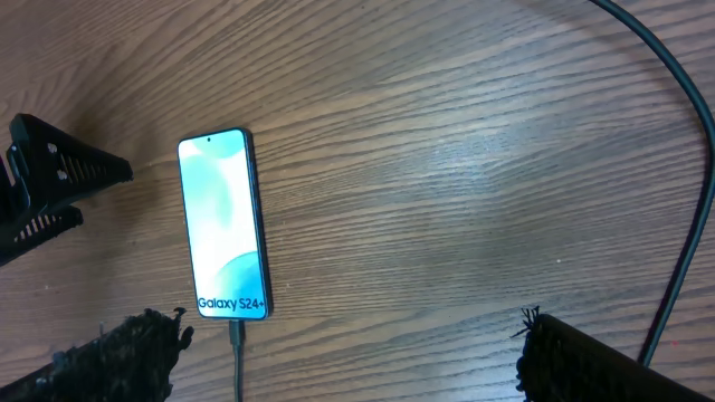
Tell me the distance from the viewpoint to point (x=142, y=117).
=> 33.7 cm
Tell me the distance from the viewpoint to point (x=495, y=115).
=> 23.1 cm
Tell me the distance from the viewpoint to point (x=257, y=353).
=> 30.6 cm
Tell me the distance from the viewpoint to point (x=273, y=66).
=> 28.5 cm
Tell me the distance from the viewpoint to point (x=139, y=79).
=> 33.6 cm
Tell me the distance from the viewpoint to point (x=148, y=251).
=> 34.4 cm
